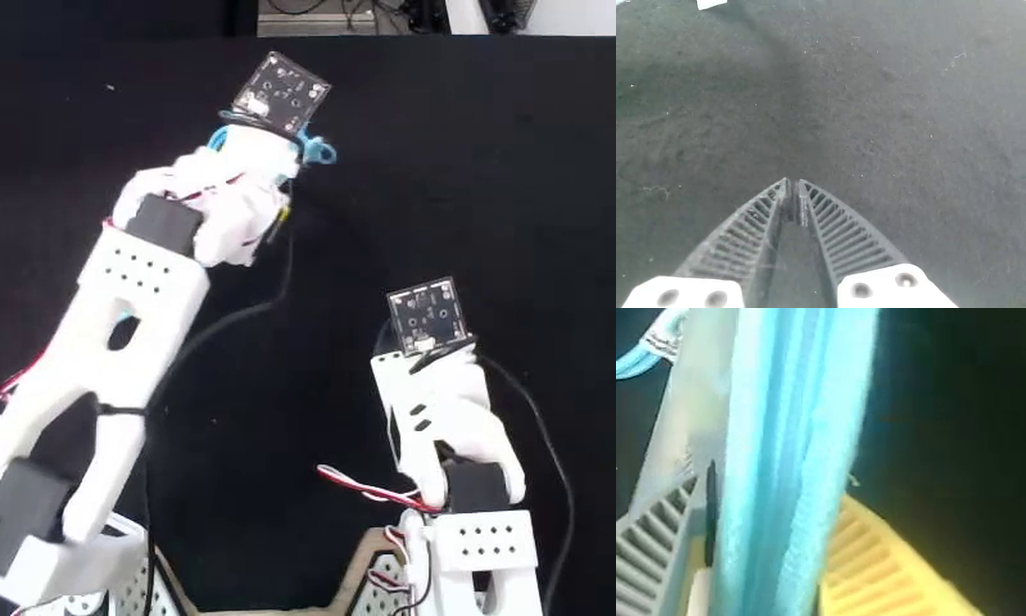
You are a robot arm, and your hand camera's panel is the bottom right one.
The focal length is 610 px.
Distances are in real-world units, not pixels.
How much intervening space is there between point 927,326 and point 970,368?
0.026 meters

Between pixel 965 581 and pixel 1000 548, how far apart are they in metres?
0.018

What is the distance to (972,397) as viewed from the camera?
0.799ft

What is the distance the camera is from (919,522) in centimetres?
23.6

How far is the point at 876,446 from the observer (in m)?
0.246

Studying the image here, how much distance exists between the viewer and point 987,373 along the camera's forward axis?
245 mm

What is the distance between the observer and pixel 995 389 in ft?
0.796

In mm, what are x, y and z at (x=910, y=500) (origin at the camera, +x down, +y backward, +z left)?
(15, -239, -34)

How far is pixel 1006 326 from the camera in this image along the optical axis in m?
0.248

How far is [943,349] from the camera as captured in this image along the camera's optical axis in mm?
250

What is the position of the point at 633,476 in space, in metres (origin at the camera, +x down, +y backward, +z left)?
(0.006, -0.264, 0.081)

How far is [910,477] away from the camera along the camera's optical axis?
24.1 centimetres

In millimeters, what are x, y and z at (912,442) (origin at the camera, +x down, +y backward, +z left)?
(-8, -244, -36)

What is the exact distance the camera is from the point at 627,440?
0.270 m
